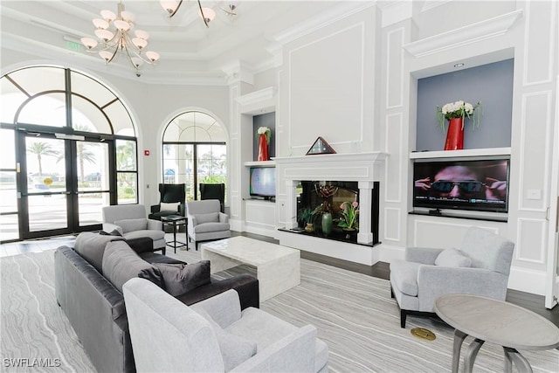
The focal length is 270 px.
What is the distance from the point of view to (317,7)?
435cm

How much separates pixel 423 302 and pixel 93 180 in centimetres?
673

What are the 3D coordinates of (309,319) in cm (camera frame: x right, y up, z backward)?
(28, -124, -255)

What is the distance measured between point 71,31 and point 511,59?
23.6 feet

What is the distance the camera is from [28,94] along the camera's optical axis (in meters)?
5.27

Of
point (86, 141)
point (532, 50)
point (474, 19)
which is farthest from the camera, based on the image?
point (86, 141)

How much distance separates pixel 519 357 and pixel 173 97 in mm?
7472

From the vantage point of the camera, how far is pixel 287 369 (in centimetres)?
122

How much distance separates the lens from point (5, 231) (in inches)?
202

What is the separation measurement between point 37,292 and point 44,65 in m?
4.66

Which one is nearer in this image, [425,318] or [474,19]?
[425,318]

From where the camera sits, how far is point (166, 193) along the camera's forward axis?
6.44m

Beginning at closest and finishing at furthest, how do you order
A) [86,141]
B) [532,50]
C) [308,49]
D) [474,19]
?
[532,50] < [474,19] < [308,49] < [86,141]

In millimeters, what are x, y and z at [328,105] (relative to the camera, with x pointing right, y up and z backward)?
(827, 1362, -4570)

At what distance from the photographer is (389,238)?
13.7 feet

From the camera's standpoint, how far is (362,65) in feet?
13.6

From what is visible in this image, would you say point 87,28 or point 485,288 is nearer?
point 485,288

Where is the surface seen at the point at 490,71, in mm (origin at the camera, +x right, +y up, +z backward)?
(2823, 1543, -3648)

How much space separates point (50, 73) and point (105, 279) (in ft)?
19.1

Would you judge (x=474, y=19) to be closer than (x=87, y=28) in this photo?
Yes

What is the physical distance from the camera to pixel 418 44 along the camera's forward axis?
375 cm

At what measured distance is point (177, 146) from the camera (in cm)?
710

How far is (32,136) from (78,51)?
1.90m
